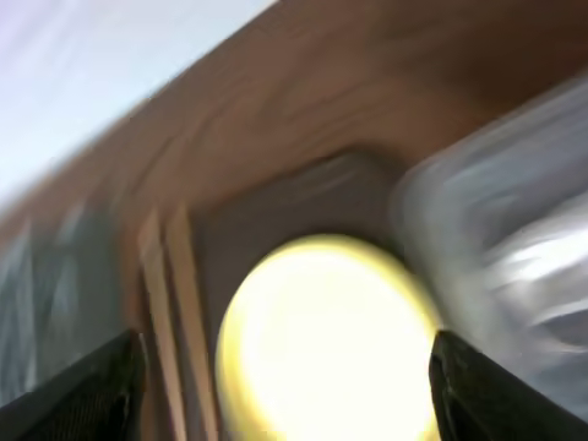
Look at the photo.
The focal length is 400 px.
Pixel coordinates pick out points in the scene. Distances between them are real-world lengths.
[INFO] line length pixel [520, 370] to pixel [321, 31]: 30.3cm.
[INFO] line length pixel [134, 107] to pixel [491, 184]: 40.3cm.
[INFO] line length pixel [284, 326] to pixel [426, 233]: 13.8cm.
